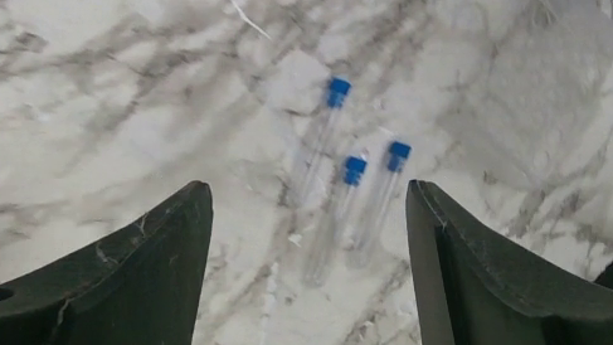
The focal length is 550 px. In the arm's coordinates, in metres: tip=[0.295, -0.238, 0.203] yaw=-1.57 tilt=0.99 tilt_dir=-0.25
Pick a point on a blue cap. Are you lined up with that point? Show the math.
Blue cap: at (339, 87)
Where the gripper would land if lowered straight down: (213, 177)
Gap right in the picture: about 0.075 m
Gap up in the picture: about 0.056 m
Picture right, in the arm's axes = (cos(yaw), sin(yaw)) = (cos(-1.57), sin(-1.57)) = (0.001, -1.000)
Picture up, in the arm's axes = (-sin(yaw), cos(yaw)) = (1.000, 0.001)
Move = gap right * picture right + gap up * picture up = 0.075 * (0.001, -1.000) + 0.056 * (1.000, 0.001) = (0.056, -0.075) m
Goal = tip + move = (0.295, -0.238) + (0.056, -0.075) = (0.351, -0.313) m
Distance to move = sqrt(0.056^2 + (-0.075)^2) = 0.094 m
Lined up (within 0.02 m)? 0.094 >= 0.02, so no
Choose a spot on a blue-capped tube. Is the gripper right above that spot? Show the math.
Blue-capped tube: at (343, 199)
Where the gripper would land if lowered straight down: (213, 177)
Gap right in the picture: about 0.082 m
Gap up in the picture: about -0.015 m
Picture right, in the arm's axes = (cos(yaw), sin(yaw)) = (cos(-1.57), sin(-1.57)) = (0.001, -1.000)
Picture up, in the arm's axes = (-sin(yaw), cos(yaw)) = (1.000, 0.001)
Move = gap right * picture right + gap up * picture up = 0.082 * (0.001, -1.000) + (-0.015) * (1.000, 0.001) = (-0.015, -0.082) m
Goal = tip + move = (0.295, -0.238) + (-0.015, -0.082) = (0.280, -0.320) m
Distance to move = sqrt((-0.015)^2 + (-0.082)^2) = 0.083 m
Lined up (within 0.02 m)? 0.083 >= 0.02, so no
